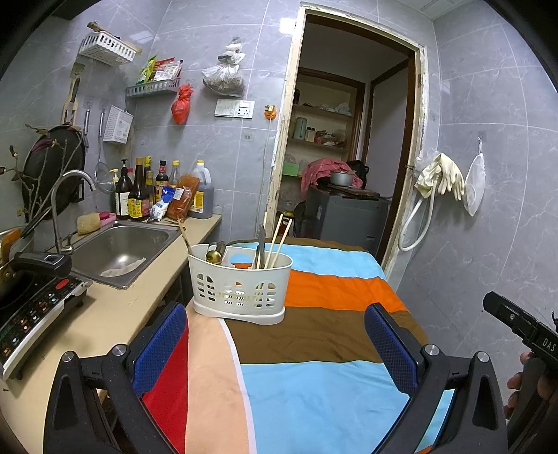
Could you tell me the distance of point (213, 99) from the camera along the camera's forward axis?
78.4 cm

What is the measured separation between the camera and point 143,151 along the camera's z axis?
852 mm

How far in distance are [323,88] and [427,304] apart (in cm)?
223.7

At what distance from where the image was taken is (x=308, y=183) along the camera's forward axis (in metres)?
2.007

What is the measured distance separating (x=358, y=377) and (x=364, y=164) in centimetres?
204.8

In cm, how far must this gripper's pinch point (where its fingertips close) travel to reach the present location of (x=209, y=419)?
21.4

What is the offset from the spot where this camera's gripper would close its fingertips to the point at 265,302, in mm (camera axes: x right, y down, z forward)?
(-18, 71, 244)

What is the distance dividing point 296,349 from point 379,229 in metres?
1.368

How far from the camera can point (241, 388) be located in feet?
0.822

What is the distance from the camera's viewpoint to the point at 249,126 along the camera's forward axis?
2.773ft

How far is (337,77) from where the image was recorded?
1.690 meters

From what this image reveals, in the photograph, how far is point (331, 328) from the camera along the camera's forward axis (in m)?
0.397

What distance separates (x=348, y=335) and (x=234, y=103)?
3.140 feet

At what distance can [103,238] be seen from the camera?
63.1 cm

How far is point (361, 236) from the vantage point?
4.789 feet

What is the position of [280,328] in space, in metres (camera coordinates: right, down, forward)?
(0.009, 0.162, 0.386)

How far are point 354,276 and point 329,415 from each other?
1.479ft

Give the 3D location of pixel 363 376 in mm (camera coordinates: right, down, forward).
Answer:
(142, 215, 278)

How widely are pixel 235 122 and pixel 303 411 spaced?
100.1 centimetres

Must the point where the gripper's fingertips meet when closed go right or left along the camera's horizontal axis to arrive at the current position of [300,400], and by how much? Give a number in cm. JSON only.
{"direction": "right", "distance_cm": 3.5}

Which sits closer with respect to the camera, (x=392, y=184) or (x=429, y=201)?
(x=429, y=201)

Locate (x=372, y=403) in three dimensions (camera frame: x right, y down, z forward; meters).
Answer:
(0.144, 0.237, 0.229)

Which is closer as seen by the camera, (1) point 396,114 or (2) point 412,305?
(2) point 412,305

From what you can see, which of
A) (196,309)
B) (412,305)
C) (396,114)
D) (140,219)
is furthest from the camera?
(396,114)

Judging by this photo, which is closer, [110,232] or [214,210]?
[110,232]

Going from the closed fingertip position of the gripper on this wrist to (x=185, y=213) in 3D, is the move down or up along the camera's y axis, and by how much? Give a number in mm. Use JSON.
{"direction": "up", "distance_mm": 161}

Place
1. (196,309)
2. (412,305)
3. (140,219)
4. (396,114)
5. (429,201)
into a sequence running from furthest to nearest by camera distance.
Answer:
(396,114) → (412,305) → (429,201) → (140,219) → (196,309)
